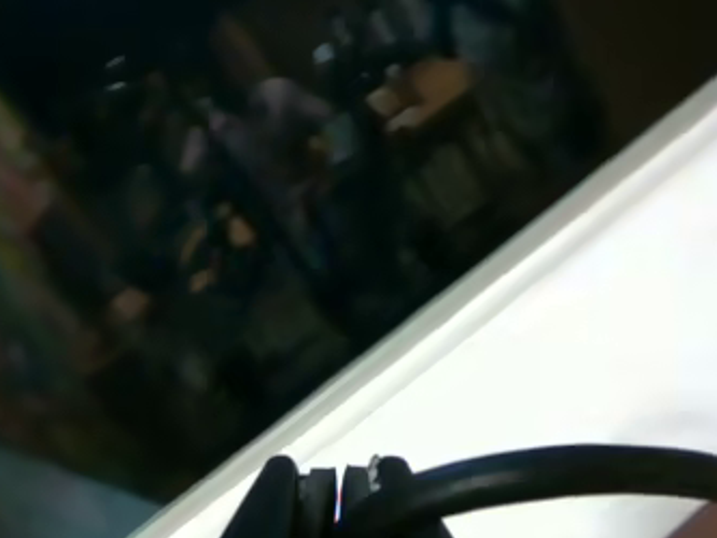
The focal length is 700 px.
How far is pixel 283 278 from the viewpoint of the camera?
0.679 meters

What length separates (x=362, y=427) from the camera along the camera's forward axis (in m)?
0.629

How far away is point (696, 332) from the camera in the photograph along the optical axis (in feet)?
2.379

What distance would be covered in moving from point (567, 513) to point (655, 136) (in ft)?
1.276

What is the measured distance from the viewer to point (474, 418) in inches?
26.13

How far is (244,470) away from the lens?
2.075 ft

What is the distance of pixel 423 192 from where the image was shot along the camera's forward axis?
0.703 metres

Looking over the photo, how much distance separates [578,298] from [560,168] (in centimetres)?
15.3

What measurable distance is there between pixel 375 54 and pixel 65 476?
49.4 cm

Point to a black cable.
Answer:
(616, 476)

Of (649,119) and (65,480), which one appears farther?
(649,119)

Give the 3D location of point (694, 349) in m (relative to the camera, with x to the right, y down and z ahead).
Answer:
(0.345, 0.083, 0.729)

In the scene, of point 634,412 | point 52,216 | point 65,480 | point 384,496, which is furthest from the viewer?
point 634,412

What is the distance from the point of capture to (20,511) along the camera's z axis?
645mm

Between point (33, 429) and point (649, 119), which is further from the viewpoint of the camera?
point (649, 119)

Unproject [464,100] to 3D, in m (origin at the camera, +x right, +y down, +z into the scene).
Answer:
(0.105, -0.169, 0.697)

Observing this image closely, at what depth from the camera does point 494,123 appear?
0.711 meters

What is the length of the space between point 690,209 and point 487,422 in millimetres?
287
